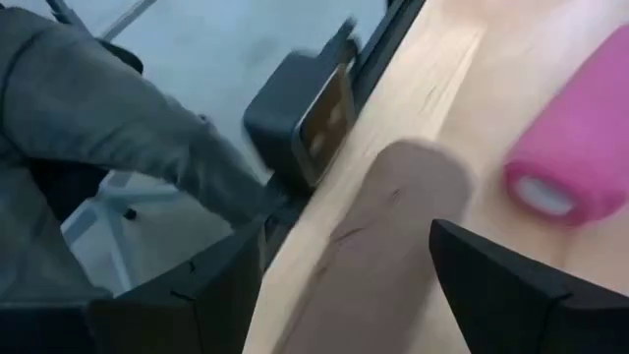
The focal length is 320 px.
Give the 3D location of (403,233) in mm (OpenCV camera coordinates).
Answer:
(37, 23, 135)

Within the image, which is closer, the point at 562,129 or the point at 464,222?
the point at 562,129

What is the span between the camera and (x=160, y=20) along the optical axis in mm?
1133

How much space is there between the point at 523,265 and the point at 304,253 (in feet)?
0.31

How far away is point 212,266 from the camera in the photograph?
7.1 centimetres

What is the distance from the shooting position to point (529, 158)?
0.12m

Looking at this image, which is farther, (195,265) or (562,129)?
(562,129)

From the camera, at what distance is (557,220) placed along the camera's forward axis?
0.441 ft

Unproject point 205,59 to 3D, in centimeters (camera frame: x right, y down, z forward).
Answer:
(-35.4, -38.5, 101.6)

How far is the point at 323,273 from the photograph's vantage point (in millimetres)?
139

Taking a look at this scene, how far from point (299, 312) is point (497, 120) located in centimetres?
13.7

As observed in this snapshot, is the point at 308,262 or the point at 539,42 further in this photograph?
the point at 539,42

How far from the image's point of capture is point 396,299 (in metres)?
0.13

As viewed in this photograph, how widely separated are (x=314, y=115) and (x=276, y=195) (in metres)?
0.05

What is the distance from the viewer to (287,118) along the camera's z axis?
12.4cm

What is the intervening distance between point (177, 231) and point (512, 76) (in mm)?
755

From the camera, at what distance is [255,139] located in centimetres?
13.4
